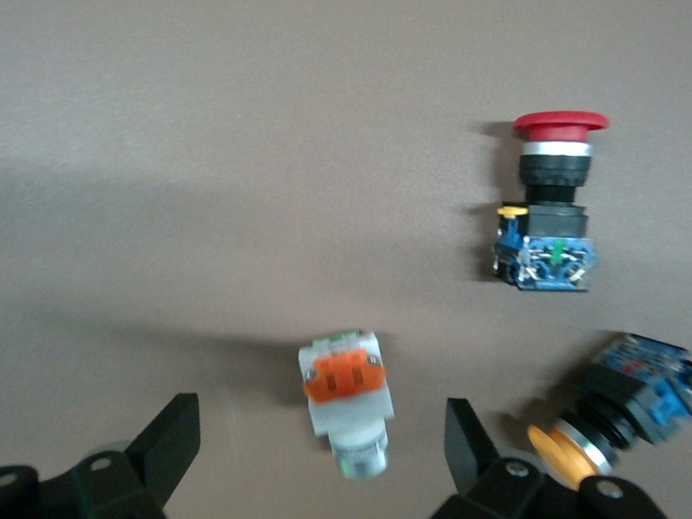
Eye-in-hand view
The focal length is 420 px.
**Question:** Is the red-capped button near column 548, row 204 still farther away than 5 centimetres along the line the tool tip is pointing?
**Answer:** no

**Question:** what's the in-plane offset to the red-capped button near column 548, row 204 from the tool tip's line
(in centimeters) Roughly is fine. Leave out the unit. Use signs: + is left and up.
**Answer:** -10, 9

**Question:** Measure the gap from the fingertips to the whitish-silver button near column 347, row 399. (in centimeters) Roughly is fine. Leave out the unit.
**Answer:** 2

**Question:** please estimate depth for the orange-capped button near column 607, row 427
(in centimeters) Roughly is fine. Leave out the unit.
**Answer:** 19

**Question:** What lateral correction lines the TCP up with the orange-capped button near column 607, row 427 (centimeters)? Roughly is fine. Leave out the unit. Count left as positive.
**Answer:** -13

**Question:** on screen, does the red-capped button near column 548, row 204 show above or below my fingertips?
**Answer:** above

